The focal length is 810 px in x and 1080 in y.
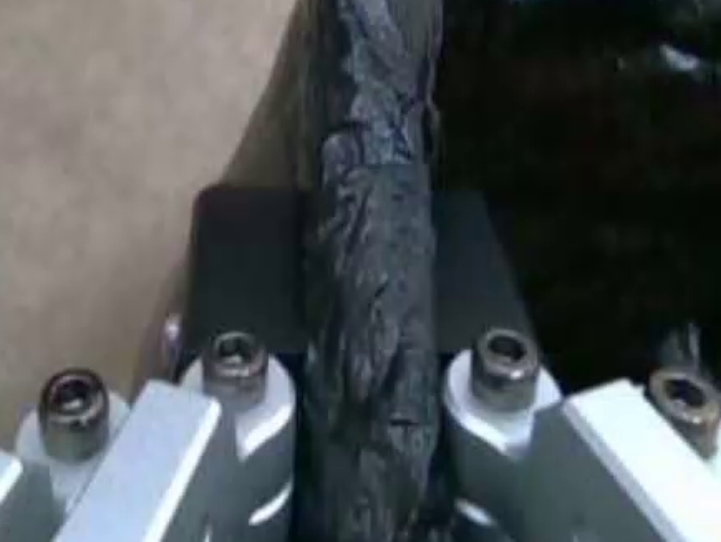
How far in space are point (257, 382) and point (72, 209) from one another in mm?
312

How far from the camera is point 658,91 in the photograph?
19.0cm

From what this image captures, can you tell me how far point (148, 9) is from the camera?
0.438m

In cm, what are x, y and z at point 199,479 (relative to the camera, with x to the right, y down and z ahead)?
(-1.7, 1.6, 8.5)

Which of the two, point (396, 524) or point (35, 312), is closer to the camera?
point (396, 524)

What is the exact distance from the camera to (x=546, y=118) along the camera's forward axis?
0.627 feet

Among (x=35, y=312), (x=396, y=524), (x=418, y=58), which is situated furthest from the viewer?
(x=35, y=312)

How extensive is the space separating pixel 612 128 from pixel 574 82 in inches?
0.57

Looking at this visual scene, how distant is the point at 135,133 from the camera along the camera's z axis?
0.414 meters

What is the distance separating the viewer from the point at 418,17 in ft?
0.407

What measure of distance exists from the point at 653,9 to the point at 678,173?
3.5cm

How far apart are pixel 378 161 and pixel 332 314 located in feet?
0.058

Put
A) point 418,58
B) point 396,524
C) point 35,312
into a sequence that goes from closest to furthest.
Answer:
point 396,524, point 418,58, point 35,312

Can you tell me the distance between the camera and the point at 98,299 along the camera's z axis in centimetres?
38.1

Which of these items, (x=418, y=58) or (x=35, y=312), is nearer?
(x=418, y=58)

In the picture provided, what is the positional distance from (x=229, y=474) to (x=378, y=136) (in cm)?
4.1

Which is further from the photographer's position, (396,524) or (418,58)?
(418,58)

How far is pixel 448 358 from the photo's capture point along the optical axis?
0.107m

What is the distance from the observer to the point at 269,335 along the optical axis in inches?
4.19

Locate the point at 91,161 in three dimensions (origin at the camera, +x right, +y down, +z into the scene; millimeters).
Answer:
(-136, -41, 394)

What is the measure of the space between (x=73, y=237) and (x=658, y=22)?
0.934 ft

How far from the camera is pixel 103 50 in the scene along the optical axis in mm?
413

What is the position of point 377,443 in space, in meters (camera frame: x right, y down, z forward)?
(0.002, 0.015, 0.099)
